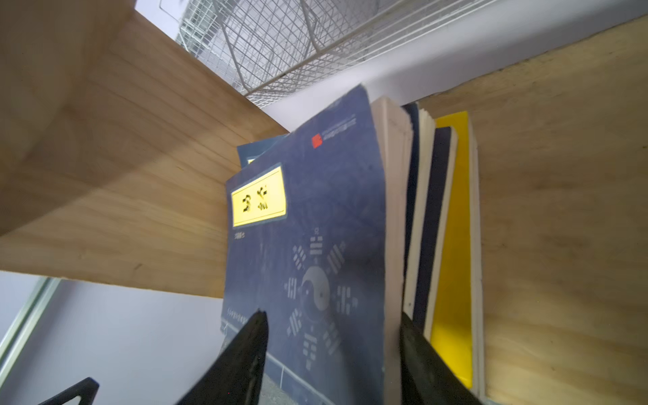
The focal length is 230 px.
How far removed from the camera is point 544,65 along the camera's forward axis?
0.151 m

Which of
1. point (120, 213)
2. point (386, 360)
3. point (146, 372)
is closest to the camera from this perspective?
point (386, 360)

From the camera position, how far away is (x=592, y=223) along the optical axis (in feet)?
0.366

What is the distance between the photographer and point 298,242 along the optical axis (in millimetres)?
123

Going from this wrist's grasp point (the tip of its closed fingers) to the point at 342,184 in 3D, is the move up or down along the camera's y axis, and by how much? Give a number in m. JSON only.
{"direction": "up", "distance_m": 0.055}

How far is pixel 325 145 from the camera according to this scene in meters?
0.112

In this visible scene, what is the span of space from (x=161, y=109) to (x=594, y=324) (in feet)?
1.000

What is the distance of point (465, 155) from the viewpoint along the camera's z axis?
134 mm

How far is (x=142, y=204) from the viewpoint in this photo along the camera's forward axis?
185 mm

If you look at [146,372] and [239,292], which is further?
[146,372]

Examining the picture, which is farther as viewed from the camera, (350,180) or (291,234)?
(291,234)

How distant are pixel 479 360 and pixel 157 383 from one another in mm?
770

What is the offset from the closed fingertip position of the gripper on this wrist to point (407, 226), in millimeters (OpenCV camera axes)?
(40, -36, 16)

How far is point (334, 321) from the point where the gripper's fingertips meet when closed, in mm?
4

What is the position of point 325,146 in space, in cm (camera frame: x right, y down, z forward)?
(-0.1, -2.2, 11.2)

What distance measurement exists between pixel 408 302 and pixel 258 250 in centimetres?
10.5

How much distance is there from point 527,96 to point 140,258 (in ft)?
1.008

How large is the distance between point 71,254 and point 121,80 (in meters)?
0.125

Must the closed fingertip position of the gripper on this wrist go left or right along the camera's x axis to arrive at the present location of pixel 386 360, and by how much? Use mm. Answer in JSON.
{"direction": "right", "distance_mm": 21}

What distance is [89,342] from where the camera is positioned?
487 millimetres

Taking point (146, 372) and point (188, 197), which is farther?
point (146, 372)

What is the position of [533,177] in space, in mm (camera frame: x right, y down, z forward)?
(121, -10, 134)

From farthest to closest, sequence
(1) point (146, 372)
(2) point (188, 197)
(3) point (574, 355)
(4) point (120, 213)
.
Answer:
(1) point (146, 372) > (2) point (188, 197) > (4) point (120, 213) > (3) point (574, 355)

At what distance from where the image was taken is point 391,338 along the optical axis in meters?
0.080

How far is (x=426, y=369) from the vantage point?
6.7 cm

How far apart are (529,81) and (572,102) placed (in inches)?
1.17

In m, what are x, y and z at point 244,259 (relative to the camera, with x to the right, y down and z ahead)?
(-0.066, 0.048, 0.181)
